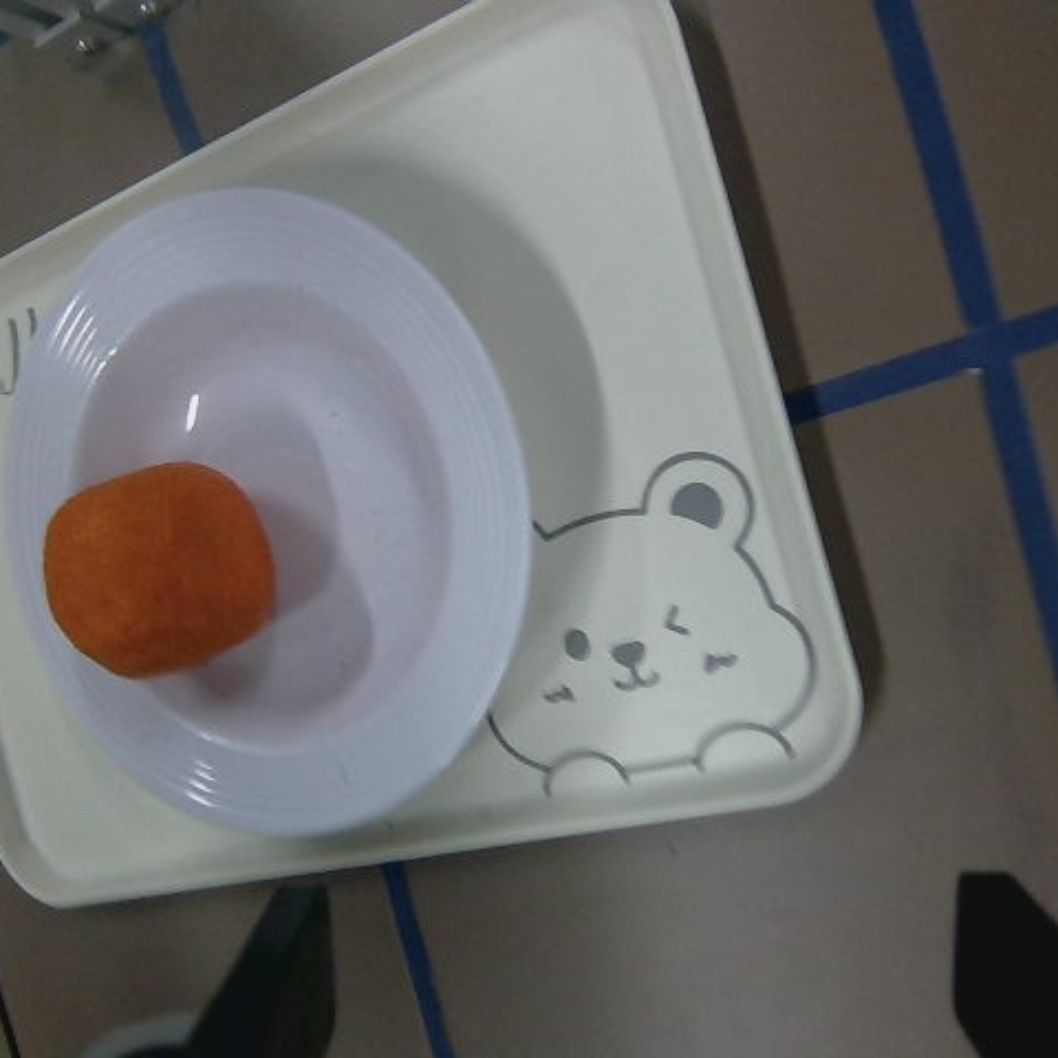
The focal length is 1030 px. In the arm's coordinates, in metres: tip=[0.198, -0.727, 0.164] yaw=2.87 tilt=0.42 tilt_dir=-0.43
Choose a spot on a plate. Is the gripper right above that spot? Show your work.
Plate: pixel (250, 331)
Going straight down, the gripper lands at: (821, 693)
Gap right in the image ≈ -0.195 m
Gap up in the image ≈ 0.122 m
Image right, in the arm's axes = (cos(yaw), sin(yaw)) = (cos(2.87), sin(2.87)) = (-0.963, 0.268)
Image up, in the arm's axes = (-sin(yaw), cos(yaw)) = (-0.268, -0.963)
Move = gap right * image right + gap up * image up = -0.195 * (-0.963, 0.268) + 0.122 * (-0.268, -0.963) = (0.155, -0.170) m
New position = tip + move = (0.198, -0.727) + (0.155, -0.170) = (0.353, -0.897) m
Distance to move = sqrt(0.155^2 + (-0.170)^2) = 0.230 m
Lined up (within 0.02 m)? 0.230 >= 0.02, so no
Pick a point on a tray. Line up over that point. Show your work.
Tray: pixel (523, 142)
Going straight down, the gripper lands at: (821, 693)
Gap right in the image ≈ -0.089 m
Gap up in the image ≈ 0.174 m
Image right, in the arm's axes = (cos(yaw), sin(yaw)) = (cos(2.87), sin(2.87)) = (-0.963, 0.268)
Image up, in the arm's axes = (-sin(yaw), cos(yaw)) = (-0.268, -0.963)
Move = gap right * image right + gap up * image up = -0.089 * (-0.963, 0.268) + 0.174 * (-0.268, -0.963) = (0.039, -0.191) m
New position = tip + move = (0.198, -0.727) + (0.039, -0.191) = (0.237, -0.918) m
Distance to move = sqrt(0.039^2 + (-0.191)^2) = 0.195 m
Lined up to begin with (within 0.02 m)? 0.195 >= 0.02, so no
